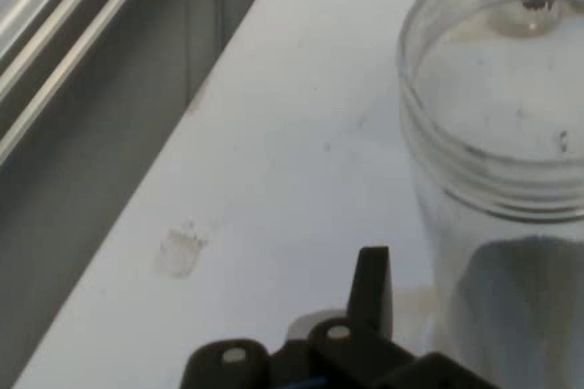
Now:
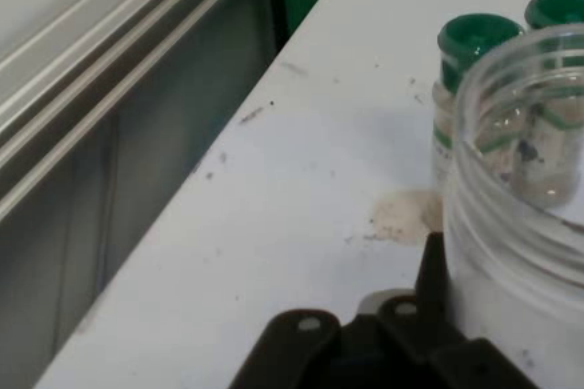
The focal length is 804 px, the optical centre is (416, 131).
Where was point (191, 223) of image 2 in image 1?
[276, 17]
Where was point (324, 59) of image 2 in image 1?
out of view
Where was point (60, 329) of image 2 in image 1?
[191, 89]
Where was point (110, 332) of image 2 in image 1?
[213, 115]
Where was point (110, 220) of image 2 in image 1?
out of view
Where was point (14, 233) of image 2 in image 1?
[139, 9]
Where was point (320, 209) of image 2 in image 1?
[390, 4]
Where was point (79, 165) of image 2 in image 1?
out of view
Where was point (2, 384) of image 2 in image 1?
[147, 136]
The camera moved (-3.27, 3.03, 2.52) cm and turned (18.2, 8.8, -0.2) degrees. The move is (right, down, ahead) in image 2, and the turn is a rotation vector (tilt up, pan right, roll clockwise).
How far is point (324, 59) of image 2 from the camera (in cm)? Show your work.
In image 1: out of view, so can't triangulate
Depth by eye ≈ 51.2 cm
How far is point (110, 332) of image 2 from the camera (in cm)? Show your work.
In image 1: (213, 115)
Lens distortion: small
Without the rotation = (213, 115) rotated by (-18.2, -8.8, 0.2) degrees = (61, 384)
Parallax in y = 384 - 332 = 52 px
Pixels from centre = 384 - 131 = 253 px
Depth = (focal length * move down - pixels from centre * move ahead) / parallax = (804 * 3.03 - 253 * 2.52) / 52 = (2436.12 - 637.56) / 52 = 1798.56 / 52 = 34.6 cm
